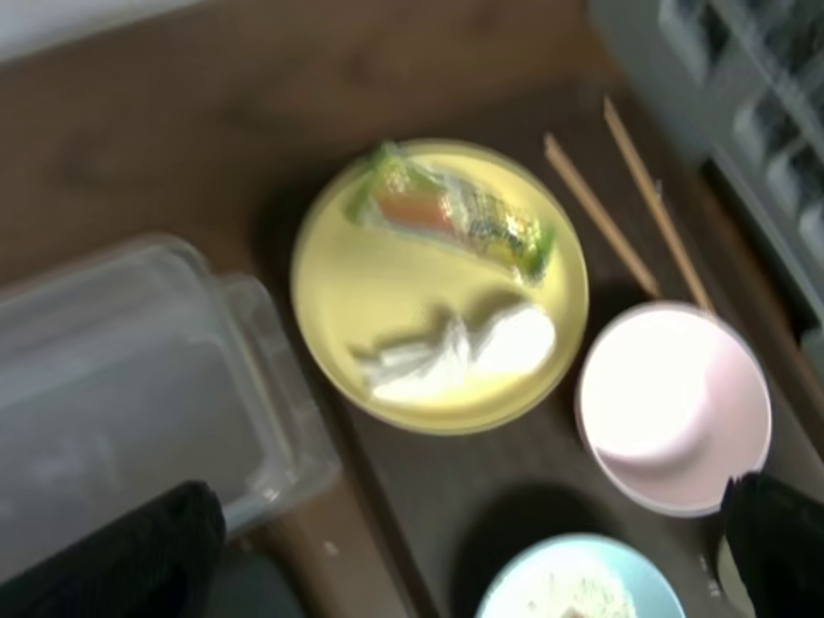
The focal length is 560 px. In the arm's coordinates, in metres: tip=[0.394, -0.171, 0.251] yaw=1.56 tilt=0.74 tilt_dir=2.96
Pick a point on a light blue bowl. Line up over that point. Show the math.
Light blue bowl: pixel (560, 551)
Going straight down, the gripper lands at: (399, 477)
Error right in the picture ~ 0.090 m
Error up in the picture ~ -0.040 m
Picture right, in the arm's axes = (cos(yaw), sin(yaw)) = (cos(1.56), sin(1.56)) = (0.011, 1.000)
Picture up, in the arm's axes = (-sin(yaw), cos(yaw)) = (-1.000, 0.011)
Move = error right * picture right + error up * picture up = 0.090 * (0.011, 1.000) + (-0.040) * (-1.000, 0.011) = (0.041, 0.090) m
Target = tip + move = (0.394, -0.171) + (0.041, 0.090) = (0.435, -0.081) m
Distance to move = sqrt(0.041**2 + 0.090**2) = 0.099 m
Lined up to begin with (within 0.02 m)? 0.099 >= 0.02, so no
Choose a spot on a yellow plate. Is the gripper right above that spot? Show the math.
Yellow plate: pixel (378, 280)
Going straight down, the gripper lands at: (399, 477)
Error right in the picture ~ -0.019 m
Error up in the picture ~ 0.123 m
Picture right, in the arm's axes = (cos(yaw), sin(yaw)) = (cos(1.56), sin(1.56)) = (0.011, 1.000)
Picture up, in the arm's axes = (-sin(yaw), cos(yaw)) = (-1.000, 0.011)
Move = error right * picture right + error up * picture up = -0.019 * (0.011, 1.000) + 0.123 * (-1.000, 0.011) = (-0.123, -0.018) m
Target = tip + move = (0.394, -0.171) + (-0.123, -0.018) = (0.271, -0.189) m
Distance to move = sqrt((-0.123)**2 + (-0.018)**2) = 0.124 m
Lined up (within 0.02 m)? 0.124 >= 0.02, so no
